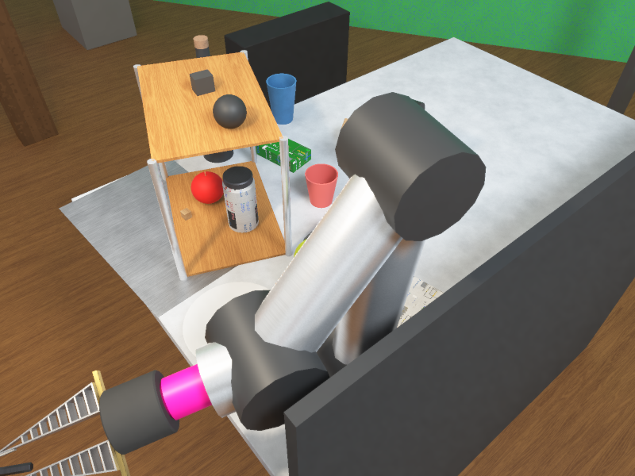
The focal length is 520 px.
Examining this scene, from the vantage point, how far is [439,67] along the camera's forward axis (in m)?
1.645

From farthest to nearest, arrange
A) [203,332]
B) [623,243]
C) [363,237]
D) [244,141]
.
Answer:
1. [623,243]
2. [203,332]
3. [244,141]
4. [363,237]

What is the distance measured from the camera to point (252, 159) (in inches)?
50.48

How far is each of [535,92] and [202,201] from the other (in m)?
1.039

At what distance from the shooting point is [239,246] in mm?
1091

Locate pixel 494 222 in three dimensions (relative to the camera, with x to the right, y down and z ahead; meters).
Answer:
(0.393, -0.034, 1.156)

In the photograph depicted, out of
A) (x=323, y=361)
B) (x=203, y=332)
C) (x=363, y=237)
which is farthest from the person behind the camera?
(x=203, y=332)

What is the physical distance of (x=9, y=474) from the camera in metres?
0.569

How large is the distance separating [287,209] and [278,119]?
497 millimetres

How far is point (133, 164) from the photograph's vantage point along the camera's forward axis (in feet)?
8.954

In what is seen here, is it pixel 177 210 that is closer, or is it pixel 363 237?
pixel 363 237

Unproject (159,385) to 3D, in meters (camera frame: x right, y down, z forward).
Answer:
(-0.178, 0.166, 0.586)

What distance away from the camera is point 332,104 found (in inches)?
58.57

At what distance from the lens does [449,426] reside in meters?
1.050

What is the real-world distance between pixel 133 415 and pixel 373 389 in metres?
0.263

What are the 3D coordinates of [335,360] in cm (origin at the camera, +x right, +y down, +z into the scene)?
(2.6, 17.9, 76.2)

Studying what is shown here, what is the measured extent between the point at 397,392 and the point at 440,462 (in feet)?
2.310

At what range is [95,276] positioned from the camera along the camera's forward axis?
2.200 metres

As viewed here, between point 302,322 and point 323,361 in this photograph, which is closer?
point 302,322

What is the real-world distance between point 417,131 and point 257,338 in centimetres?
27.5

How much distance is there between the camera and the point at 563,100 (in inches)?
59.59

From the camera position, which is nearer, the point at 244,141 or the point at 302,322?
the point at 302,322

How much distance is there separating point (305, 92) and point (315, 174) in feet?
5.532
